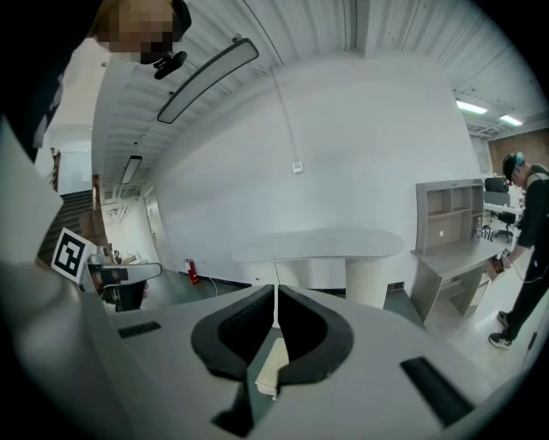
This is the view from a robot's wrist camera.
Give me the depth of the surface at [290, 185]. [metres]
1.118 metres

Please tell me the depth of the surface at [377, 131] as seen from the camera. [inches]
29.5 inches

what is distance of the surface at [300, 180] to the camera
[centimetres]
107.6 centimetres

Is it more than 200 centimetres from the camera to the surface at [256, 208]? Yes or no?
no

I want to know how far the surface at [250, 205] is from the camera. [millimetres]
1307 millimetres

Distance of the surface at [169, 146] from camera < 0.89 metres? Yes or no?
no

